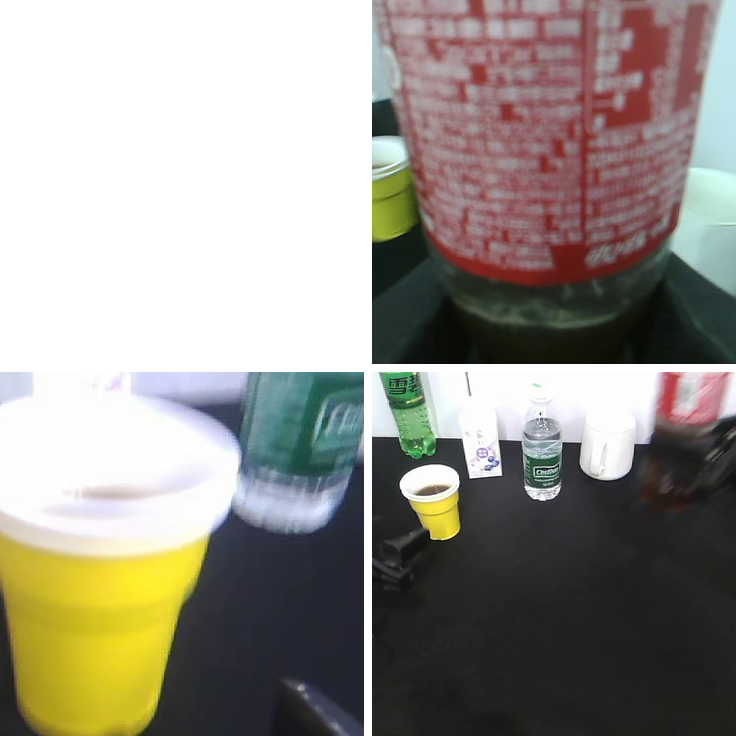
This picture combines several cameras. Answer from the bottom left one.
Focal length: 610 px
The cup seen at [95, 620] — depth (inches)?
about 5.5 in
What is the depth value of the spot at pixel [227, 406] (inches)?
about 16.7 in
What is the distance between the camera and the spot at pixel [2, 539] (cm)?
about 13.2 cm
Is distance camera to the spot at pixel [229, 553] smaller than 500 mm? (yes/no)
yes
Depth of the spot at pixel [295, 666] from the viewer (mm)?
about 206 mm
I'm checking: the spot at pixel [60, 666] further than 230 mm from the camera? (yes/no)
no
